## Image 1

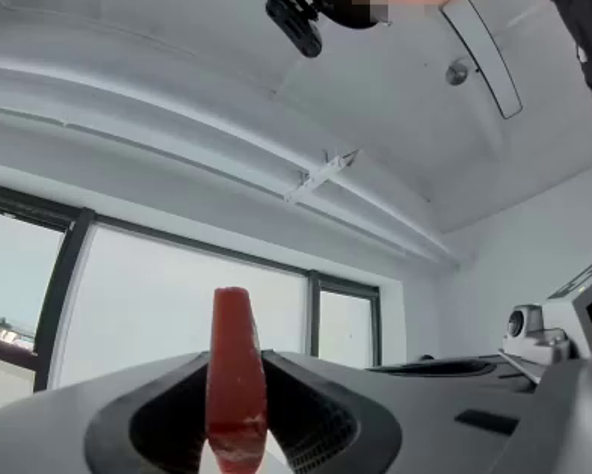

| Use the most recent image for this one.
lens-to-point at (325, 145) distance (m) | 1.06 |
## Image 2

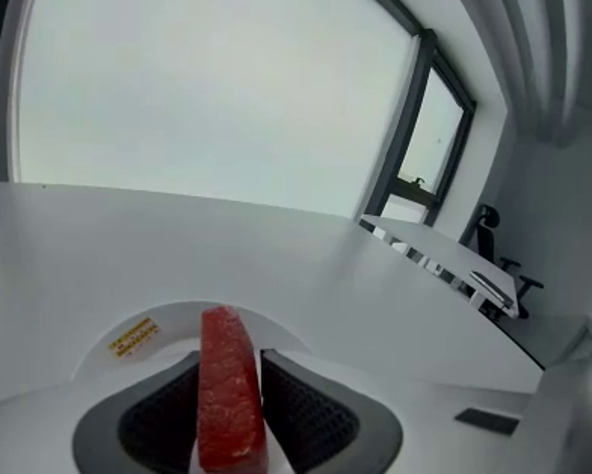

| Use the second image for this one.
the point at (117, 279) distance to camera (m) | 0.16 |
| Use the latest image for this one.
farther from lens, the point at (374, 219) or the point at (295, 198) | point at (295, 198) |
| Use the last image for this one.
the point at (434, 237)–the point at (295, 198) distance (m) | 0.66 |
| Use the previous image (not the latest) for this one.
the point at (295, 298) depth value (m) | 1.72 |
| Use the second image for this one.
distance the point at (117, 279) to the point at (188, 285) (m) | 0.07 |
